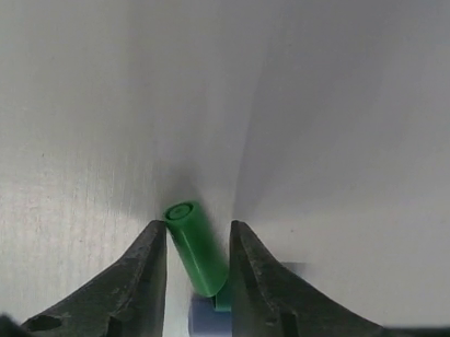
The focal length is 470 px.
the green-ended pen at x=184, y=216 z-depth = 14.5cm
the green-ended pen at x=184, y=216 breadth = 1.3cm
